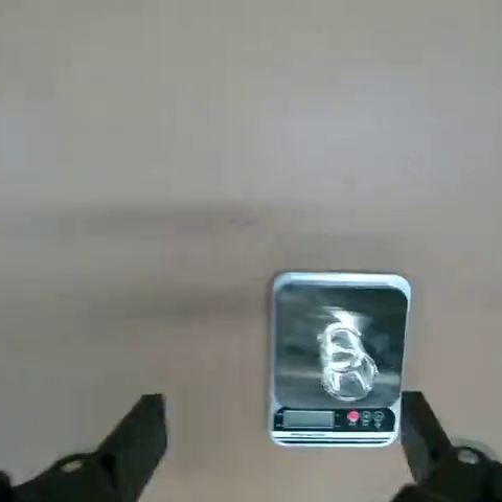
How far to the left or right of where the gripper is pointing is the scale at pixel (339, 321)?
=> right by 1.5 inches
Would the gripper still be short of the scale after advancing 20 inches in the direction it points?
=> nope
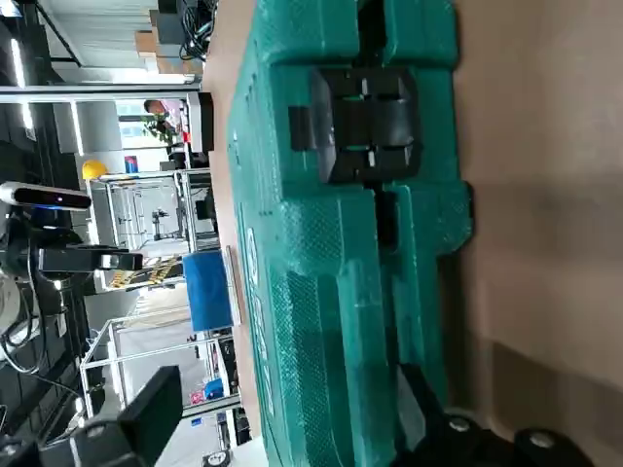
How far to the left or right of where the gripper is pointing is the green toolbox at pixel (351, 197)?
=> right by 0.9 inches
